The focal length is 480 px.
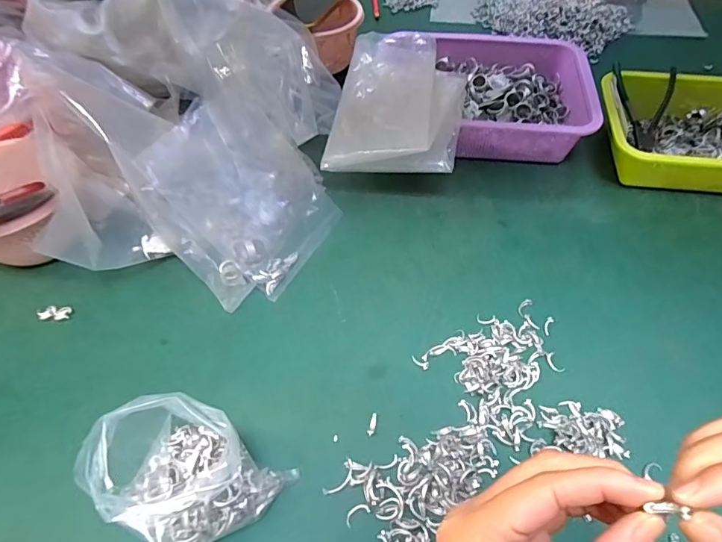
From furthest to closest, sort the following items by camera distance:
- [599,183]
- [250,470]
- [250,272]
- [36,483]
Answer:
[599,183] > [250,272] > [36,483] > [250,470]

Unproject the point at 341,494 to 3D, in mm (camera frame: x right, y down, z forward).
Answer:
(-16, 189, 406)

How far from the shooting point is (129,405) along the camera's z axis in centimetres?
37.9

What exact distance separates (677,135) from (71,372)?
31.95 inches

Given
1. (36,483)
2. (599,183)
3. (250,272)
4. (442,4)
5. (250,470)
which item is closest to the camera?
(250,470)

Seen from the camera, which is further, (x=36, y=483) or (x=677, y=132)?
(x=677, y=132)

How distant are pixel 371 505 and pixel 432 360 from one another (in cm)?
14.5

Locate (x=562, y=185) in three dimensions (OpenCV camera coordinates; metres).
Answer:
(0.274, -0.116, 0.625)

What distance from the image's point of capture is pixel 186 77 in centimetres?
70.7

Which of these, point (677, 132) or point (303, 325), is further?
point (677, 132)

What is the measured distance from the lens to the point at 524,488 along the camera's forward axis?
0.175 meters

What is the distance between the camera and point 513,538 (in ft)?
0.551

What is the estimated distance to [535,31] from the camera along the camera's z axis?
32.83 inches

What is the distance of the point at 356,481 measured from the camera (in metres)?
0.410

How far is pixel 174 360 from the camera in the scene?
49.8 centimetres

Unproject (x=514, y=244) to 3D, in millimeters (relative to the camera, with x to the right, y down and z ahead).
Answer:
(187, -32, 564)

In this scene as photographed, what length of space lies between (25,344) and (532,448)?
510 mm

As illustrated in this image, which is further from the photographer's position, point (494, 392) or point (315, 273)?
point (315, 273)

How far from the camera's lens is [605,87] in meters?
0.638

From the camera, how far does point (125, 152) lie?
46.4 cm

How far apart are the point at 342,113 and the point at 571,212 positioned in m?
0.318

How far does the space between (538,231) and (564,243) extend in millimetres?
35

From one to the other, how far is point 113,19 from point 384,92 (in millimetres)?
394
